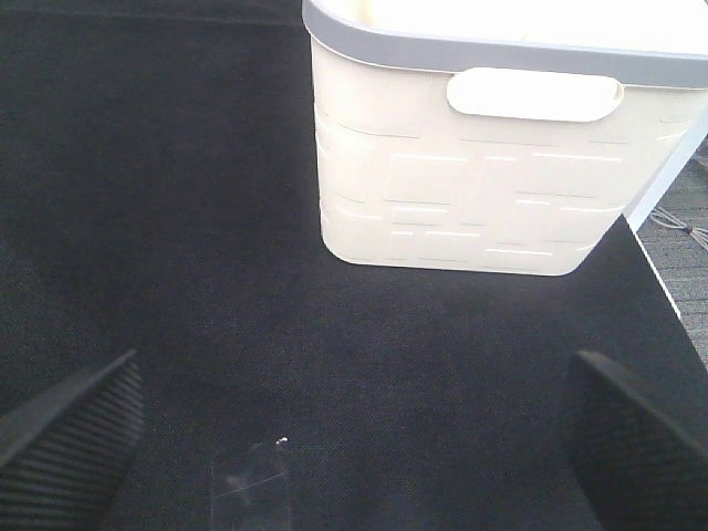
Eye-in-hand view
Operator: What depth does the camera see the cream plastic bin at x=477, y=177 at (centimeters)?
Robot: 34.3
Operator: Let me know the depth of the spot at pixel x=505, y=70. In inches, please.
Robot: 11.0
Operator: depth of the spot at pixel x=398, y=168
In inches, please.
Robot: 13.4
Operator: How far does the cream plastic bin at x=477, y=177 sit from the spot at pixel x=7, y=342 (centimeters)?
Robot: 31.7
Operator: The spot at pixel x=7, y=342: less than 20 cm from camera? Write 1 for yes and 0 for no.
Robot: 0
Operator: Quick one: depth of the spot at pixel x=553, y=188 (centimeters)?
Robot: 34.9
